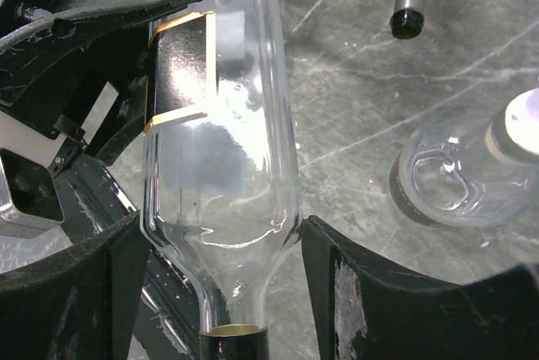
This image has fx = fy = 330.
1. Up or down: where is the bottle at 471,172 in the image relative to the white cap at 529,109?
Down.
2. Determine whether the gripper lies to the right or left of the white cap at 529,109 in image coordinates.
Left.
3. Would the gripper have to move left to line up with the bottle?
No.
